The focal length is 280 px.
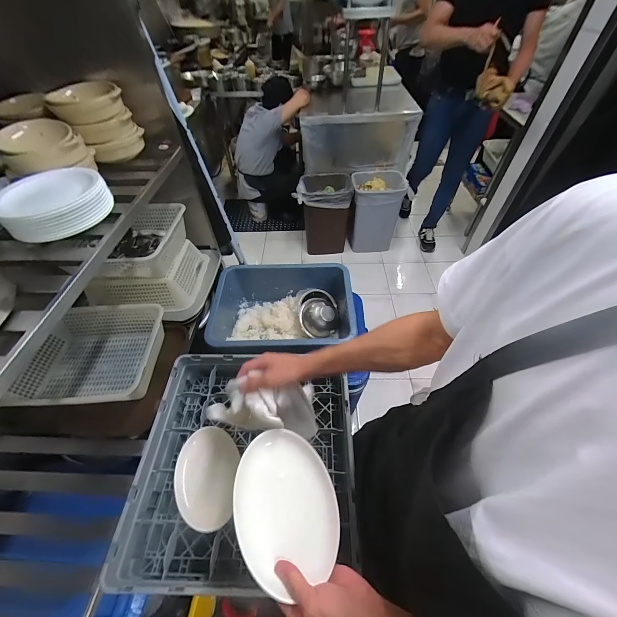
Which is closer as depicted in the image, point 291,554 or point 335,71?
point 291,554

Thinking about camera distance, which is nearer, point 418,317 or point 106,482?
point 418,317

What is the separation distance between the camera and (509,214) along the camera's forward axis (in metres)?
1.86

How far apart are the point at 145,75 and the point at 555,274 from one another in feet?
3.61

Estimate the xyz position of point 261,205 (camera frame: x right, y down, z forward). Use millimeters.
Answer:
(-398, -864, 2317)

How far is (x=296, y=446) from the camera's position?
455 millimetres

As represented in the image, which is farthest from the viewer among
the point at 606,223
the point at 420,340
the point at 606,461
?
the point at 420,340

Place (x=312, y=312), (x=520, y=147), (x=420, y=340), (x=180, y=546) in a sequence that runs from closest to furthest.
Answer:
(x=420, y=340)
(x=180, y=546)
(x=312, y=312)
(x=520, y=147)

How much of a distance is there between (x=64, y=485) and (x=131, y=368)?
31.1 centimetres

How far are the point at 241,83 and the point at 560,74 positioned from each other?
6.838ft

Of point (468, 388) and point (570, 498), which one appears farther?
point (468, 388)

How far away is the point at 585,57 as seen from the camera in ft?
4.20

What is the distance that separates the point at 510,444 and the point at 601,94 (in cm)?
191.7

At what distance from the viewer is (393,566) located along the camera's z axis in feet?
1.03

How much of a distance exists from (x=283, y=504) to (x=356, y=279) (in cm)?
174.8

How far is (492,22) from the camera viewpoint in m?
1.13

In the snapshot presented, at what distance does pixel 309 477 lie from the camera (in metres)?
0.43

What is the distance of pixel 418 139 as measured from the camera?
1875 millimetres

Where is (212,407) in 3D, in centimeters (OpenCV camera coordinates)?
(-22.2, 22.9, 63.9)

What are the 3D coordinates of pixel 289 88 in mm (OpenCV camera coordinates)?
(-141, -1599, 2003)

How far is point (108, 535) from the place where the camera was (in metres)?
0.62

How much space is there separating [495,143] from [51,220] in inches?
104.87

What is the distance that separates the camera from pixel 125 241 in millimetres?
1016
